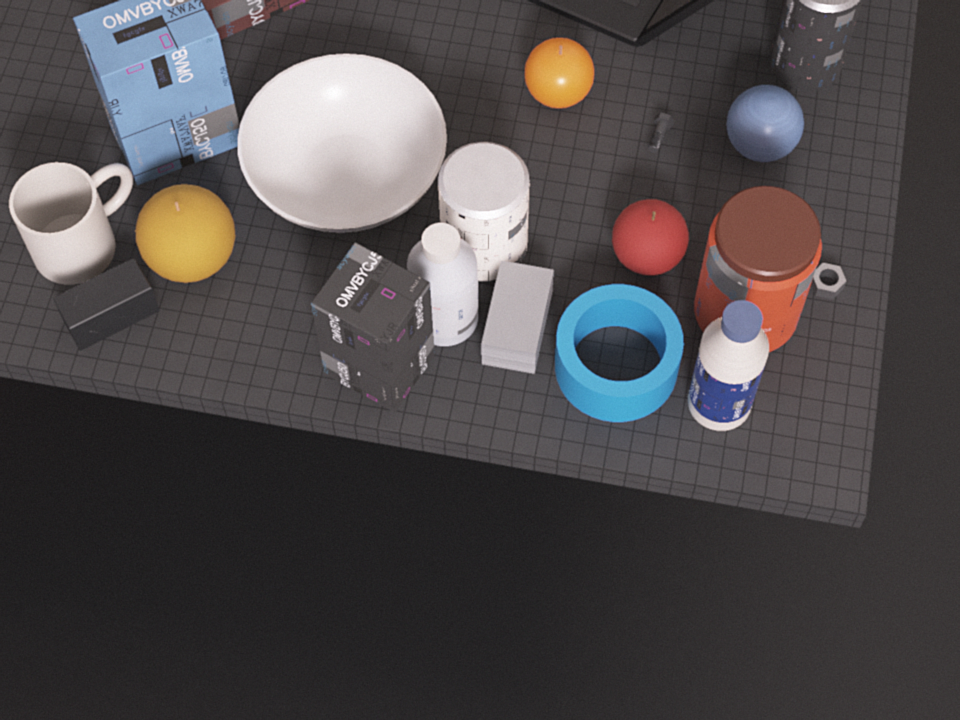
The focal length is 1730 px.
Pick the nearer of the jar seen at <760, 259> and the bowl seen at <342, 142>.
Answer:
jar
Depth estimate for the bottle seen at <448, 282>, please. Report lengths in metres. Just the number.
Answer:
1.37
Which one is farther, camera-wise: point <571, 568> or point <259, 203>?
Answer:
point <571, 568>
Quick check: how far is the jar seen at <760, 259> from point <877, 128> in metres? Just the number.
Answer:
0.29
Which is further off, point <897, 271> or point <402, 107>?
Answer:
point <897, 271>
